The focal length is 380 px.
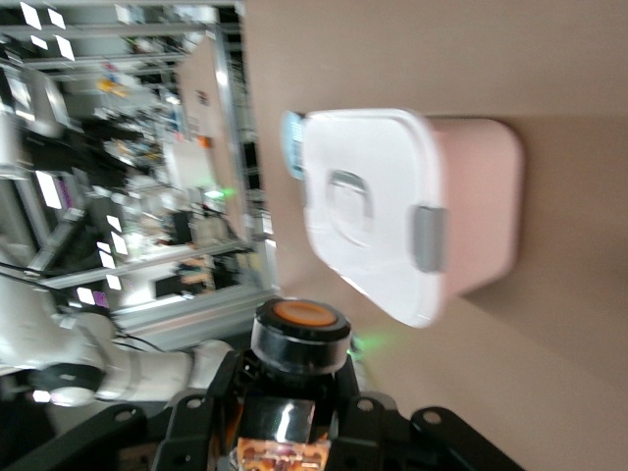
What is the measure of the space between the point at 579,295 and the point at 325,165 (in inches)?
13.39

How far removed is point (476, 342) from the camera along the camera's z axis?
0.55 metres

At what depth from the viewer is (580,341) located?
1.293ft

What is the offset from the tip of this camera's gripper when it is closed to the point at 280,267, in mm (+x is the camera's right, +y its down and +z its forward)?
(-138, 65, 1400)

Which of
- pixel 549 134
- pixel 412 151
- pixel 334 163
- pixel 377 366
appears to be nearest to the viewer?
pixel 412 151

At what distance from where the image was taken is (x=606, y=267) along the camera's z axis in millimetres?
353

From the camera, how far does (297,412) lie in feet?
0.41

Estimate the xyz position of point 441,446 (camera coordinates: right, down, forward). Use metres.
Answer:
(0.032, 0.054, 0.097)

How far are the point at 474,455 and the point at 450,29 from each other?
0.51 meters

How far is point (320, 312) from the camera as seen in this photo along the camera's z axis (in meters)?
0.14

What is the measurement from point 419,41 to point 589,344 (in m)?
0.43

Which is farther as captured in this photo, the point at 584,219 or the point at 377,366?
the point at 377,366

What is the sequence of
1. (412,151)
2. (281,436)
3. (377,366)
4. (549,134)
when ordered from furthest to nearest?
(377,366) → (549,134) → (412,151) → (281,436)

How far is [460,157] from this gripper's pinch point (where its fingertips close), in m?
0.28

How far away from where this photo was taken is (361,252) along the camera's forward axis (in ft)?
1.59

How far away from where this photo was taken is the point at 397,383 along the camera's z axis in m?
0.80

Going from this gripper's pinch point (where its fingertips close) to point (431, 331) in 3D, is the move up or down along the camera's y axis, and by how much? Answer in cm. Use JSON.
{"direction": "down", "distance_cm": 10.2}

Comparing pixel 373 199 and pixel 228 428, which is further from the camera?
pixel 373 199

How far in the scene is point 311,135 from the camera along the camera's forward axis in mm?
563

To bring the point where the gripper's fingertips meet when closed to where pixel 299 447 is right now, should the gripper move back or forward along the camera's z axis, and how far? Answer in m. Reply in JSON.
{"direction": "back", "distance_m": 0.037}

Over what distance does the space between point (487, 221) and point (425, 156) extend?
0.387ft

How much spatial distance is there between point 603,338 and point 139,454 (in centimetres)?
42.7

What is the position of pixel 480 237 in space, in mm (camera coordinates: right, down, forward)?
(172, 1, 398)

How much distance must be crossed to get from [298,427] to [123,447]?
52mm

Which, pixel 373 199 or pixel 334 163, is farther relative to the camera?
pixel 334 163

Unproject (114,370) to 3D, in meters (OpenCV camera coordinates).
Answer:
(-0.412, 0.272, 0.768)

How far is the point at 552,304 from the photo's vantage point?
415 millimetres
